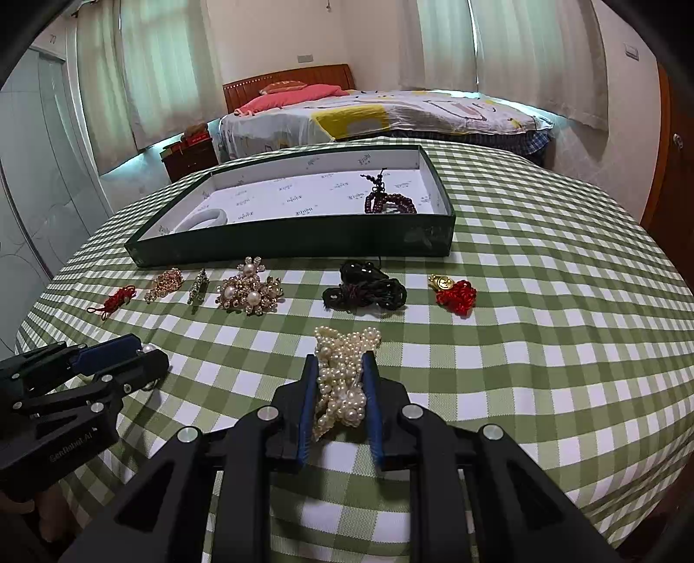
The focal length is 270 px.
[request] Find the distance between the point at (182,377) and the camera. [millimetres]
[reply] 138 millimetres
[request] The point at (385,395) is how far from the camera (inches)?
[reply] 3.4 inches
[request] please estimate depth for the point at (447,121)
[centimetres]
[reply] 69.1 centimetres
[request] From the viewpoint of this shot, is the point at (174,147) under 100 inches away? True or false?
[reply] true
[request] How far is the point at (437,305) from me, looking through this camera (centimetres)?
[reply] 15.4 centimetres
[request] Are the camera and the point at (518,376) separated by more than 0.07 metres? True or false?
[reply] true
